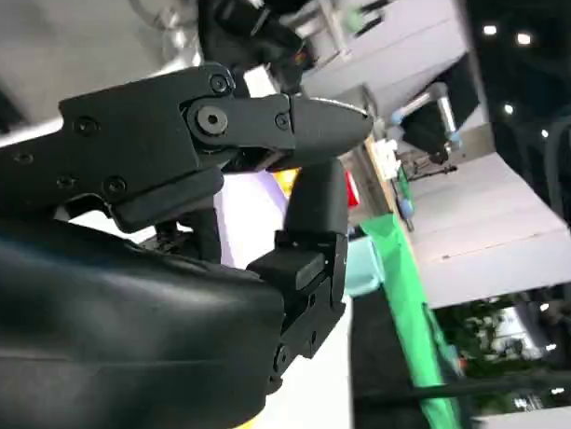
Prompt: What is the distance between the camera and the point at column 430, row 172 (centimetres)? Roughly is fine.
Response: 310 centimetres

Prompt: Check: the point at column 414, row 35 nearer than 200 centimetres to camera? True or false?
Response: False

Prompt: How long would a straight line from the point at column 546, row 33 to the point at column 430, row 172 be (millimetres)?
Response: 1832 millimetres

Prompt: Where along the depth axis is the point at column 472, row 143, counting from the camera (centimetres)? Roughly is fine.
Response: 408 centimetres

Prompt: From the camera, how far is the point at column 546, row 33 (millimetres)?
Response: 3376 millimetres

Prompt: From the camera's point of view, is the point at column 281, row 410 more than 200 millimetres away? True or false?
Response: True

